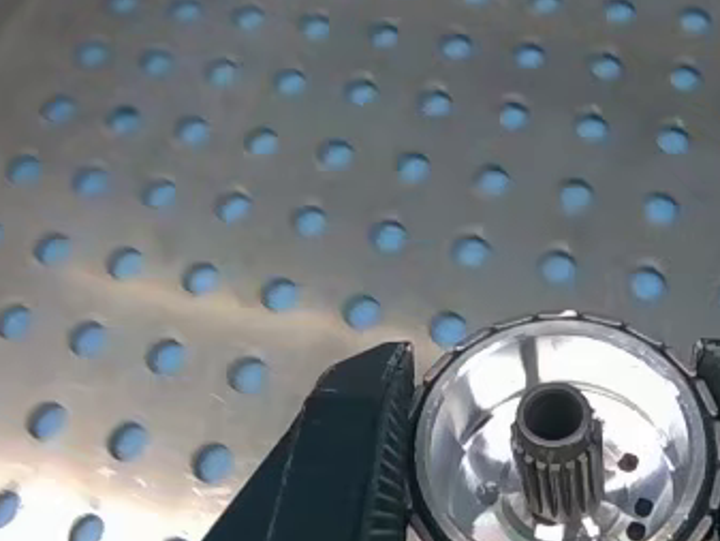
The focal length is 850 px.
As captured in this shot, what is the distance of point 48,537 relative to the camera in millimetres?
142

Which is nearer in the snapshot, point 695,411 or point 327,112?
point 695,411

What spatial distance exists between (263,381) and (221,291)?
0.020m

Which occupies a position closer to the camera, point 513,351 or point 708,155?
point 513,351

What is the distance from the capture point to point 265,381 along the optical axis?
0.149 metres

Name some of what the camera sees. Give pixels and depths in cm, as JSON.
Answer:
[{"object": "metal roller", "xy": [560, 509], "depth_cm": 8.3}]

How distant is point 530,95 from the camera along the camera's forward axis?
16.9 cm

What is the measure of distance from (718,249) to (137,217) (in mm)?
110

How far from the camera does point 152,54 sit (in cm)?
19.1

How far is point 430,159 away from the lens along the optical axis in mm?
166

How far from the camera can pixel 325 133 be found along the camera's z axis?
0.173 meters

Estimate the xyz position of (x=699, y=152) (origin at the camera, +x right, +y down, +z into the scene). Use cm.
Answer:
(6.5, -2.3, 15.6)

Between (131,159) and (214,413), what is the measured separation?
0.195ft

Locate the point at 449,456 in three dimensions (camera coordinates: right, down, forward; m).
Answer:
(0.010, 0.020, 0.090)

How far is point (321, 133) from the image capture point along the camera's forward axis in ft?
0.567

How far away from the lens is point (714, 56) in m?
0.166
